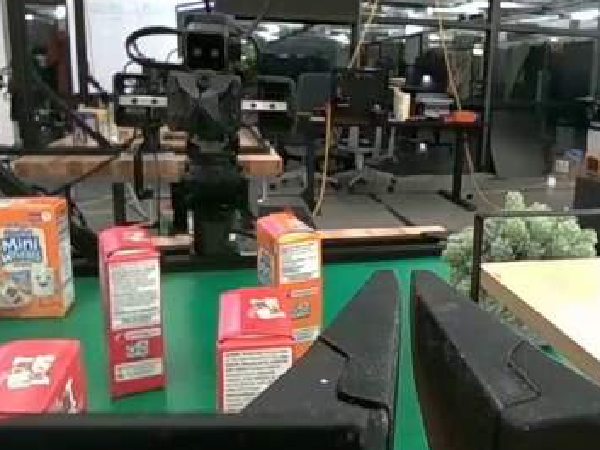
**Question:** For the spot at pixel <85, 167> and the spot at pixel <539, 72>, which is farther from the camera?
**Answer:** The spot at pixel <539, 72> is more distant.

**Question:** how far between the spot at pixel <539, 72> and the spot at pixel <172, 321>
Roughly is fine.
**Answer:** Approximately 5.1 m.

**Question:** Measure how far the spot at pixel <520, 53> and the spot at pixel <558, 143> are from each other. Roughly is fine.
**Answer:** Just about 0.9 m.

